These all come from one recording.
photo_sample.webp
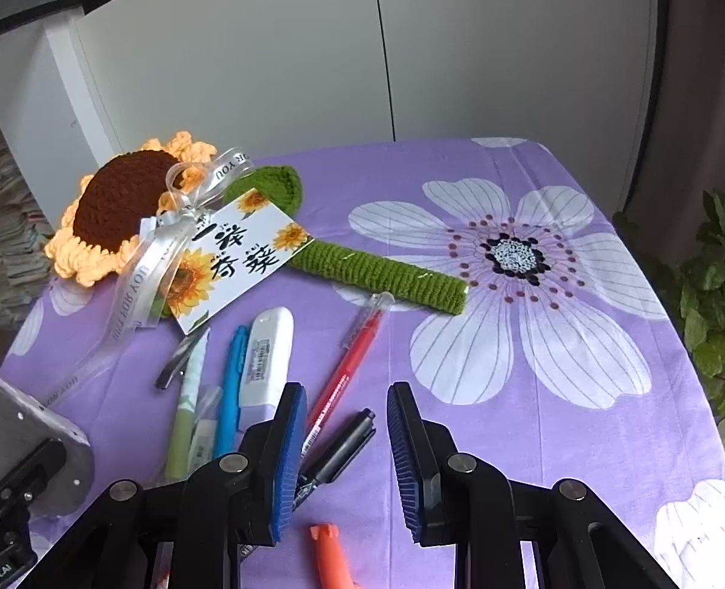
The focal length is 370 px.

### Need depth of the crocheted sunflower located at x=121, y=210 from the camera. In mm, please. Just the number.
276

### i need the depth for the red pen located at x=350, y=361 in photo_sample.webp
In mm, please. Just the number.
209

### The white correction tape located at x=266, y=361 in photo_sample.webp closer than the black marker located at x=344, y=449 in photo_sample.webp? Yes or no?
no

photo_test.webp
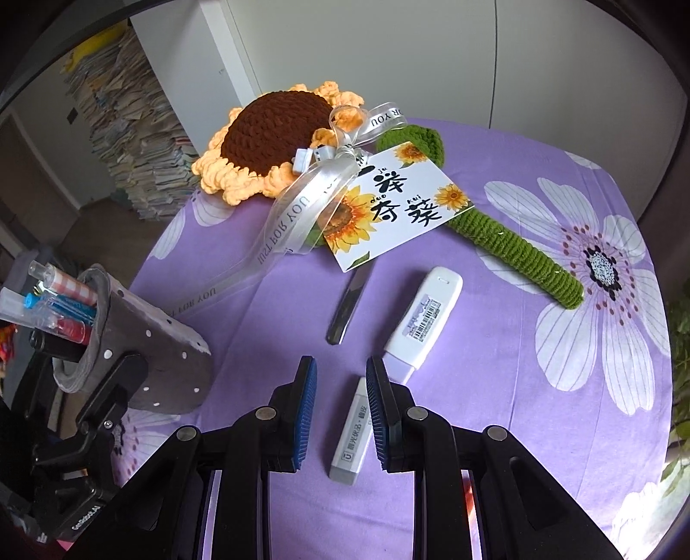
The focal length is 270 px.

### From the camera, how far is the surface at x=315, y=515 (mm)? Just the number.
117

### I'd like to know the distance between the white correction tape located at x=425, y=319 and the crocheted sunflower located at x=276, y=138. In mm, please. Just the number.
208

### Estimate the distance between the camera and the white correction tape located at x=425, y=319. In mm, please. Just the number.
150

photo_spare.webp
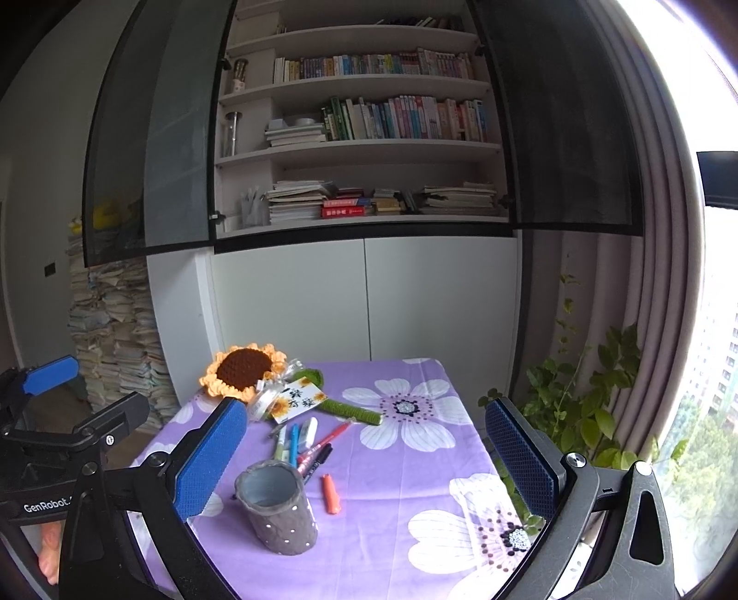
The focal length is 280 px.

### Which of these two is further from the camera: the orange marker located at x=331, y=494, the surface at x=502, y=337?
surface at x=502, y=337

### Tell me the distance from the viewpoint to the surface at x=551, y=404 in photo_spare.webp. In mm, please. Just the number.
515

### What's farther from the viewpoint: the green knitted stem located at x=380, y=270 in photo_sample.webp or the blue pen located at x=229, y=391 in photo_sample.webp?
green knitted stem

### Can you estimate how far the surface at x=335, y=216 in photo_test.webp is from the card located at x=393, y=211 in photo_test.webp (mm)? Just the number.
42

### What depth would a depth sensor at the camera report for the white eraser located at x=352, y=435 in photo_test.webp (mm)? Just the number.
131

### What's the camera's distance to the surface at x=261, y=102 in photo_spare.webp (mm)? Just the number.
778

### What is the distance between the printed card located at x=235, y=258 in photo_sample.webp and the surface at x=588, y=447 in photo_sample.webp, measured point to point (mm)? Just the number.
253

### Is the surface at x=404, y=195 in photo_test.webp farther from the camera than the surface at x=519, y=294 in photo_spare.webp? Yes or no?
no

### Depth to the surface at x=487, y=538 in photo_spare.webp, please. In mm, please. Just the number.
228

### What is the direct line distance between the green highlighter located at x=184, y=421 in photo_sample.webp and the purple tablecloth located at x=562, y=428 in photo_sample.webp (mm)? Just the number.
203

